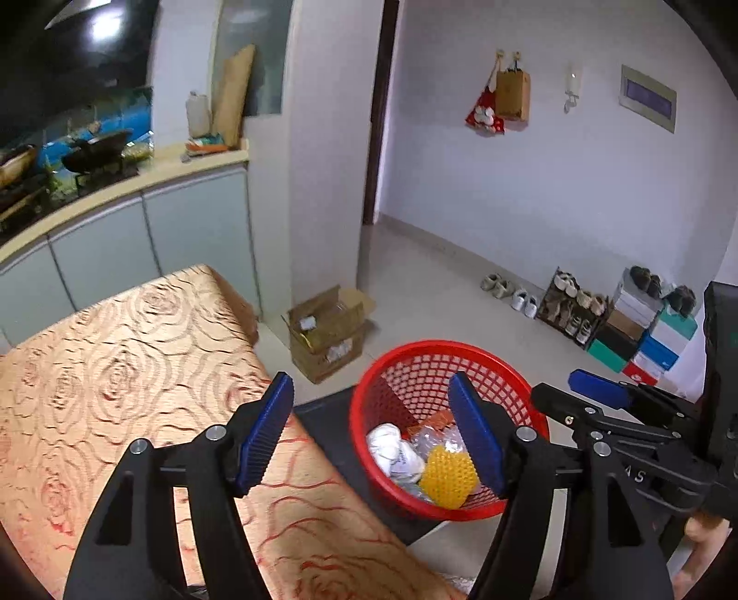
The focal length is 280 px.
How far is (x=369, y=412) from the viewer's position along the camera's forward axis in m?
0.276

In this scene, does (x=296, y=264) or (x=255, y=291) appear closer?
(x=296, y=264)

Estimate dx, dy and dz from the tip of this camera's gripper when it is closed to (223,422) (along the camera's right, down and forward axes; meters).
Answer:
(-0.125, 0.064, 0.076)

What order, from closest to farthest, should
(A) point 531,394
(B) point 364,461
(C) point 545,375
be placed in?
(A) point 531,394 → (B) point 364,461 → (C) point 545,375

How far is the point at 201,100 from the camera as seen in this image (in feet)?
2.870

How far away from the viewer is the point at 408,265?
183.0 cm

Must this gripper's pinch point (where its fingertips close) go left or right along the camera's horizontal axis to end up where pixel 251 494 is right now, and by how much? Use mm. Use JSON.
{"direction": "left", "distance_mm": 86}

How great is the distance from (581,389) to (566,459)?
15.2cm

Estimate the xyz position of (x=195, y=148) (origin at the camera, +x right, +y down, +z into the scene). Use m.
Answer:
(-0.605, -0.551, 0.744)

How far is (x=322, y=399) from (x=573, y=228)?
1670 mm

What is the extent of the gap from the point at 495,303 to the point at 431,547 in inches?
53.46

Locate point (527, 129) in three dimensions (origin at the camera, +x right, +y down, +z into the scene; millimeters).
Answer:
(940, -1051, 1245)

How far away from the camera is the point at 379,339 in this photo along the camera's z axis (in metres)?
1.267

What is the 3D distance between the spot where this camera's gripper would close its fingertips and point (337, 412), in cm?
32.3

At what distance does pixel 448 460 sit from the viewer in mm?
253

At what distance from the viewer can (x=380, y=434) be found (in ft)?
0.961

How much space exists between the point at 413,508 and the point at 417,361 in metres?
0.176

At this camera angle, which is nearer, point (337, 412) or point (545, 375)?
point (337, 412)

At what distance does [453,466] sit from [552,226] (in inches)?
66.40

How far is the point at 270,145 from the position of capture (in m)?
0.706

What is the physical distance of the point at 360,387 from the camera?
10.33 inches

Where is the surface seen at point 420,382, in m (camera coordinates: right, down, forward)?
(0.065, 0.096, 0.346)

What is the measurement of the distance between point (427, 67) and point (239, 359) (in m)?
2.163

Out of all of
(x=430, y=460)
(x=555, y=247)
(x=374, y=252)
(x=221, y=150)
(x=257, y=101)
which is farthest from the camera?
(x=374, y=252)

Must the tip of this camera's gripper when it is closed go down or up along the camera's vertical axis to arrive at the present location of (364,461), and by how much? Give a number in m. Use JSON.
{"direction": "down", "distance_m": 0.088}

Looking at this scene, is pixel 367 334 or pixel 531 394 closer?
pixel 531 394

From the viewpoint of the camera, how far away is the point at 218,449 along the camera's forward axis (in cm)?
6.6
